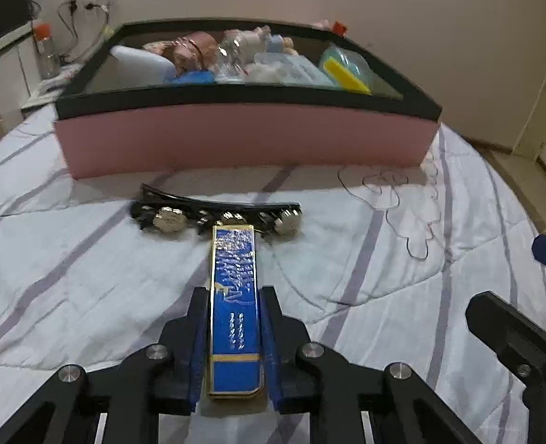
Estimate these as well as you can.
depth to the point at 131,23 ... 25.9 cm.
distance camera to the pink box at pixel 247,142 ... 17.6 cm.
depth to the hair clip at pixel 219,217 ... 14.5 cm.
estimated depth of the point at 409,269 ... 15.4 cm.
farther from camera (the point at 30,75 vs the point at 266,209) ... The point at 30,75.
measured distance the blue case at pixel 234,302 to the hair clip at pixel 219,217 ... 5.0 cm.
